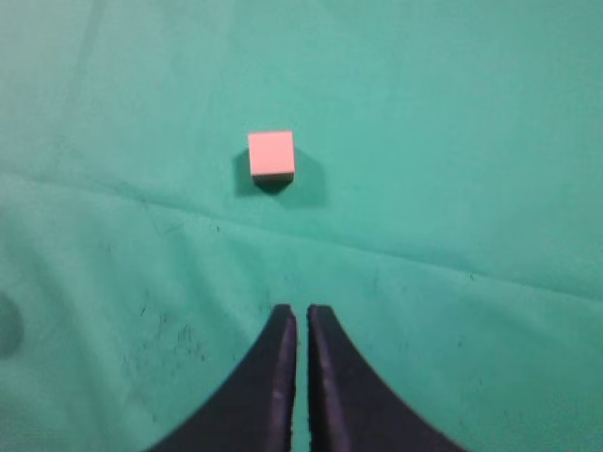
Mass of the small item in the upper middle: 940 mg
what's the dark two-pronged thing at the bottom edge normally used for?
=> It's normally used to grasp and pick up objects.
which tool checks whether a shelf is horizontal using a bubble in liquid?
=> A spirit level
I want to know how far pixel 4,266 is from the salmon-pink square located at 271,153. Give it in centimetres. Roughly is fine. Write numbers in words.
=> Twenty-one centimetres
Could you estimate how far the salmon-pink square located at 271,153 is from the camera, in centimetres? Roughly is fine. Write numbers in words.
=> Thirty-two centimetres
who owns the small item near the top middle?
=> Can't tell who owns it from the photo.
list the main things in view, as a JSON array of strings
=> ["pink cube", "green cloth", "dark gripper fingers"]
How far does the camera sit from pixel 356,31, in centimetres? Roughly is fine. Write numbers in words.
=> Thirty-seven centimetres
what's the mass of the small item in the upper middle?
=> 940 mg
Find the depth of pixel 581,186. Give it in centimetres. Roughly is fine. Write numbers in words.
=> Thirty-six centimetres
